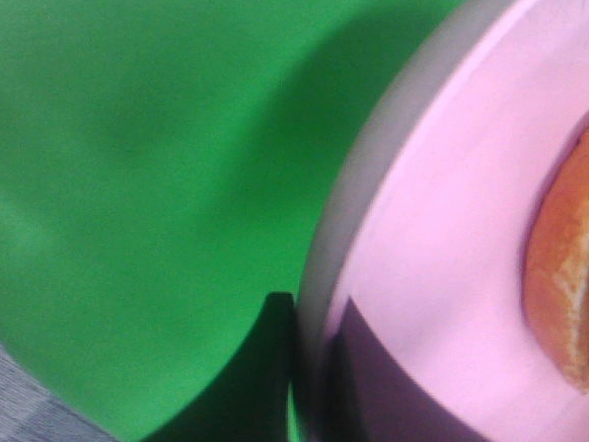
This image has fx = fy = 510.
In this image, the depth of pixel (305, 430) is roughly 0.100 m.
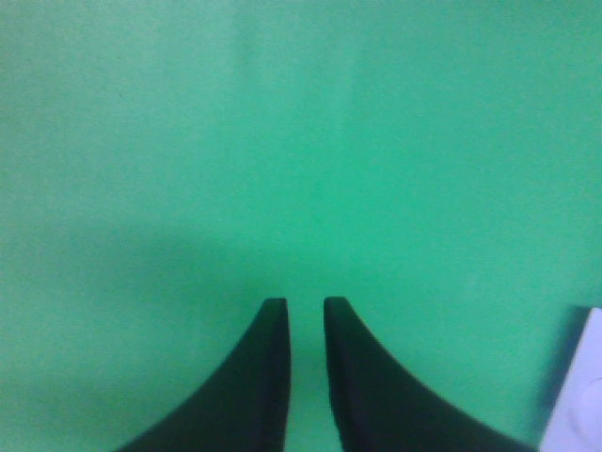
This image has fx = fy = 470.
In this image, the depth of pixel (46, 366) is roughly 0.198 m.
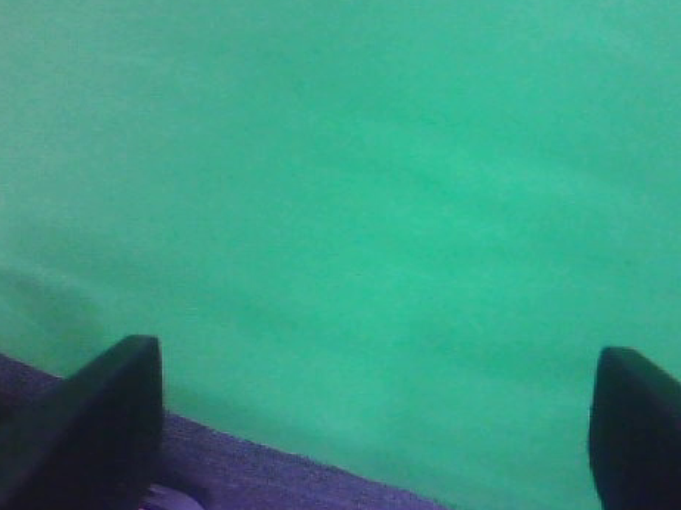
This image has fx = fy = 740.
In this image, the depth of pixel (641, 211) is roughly 0.363 m.
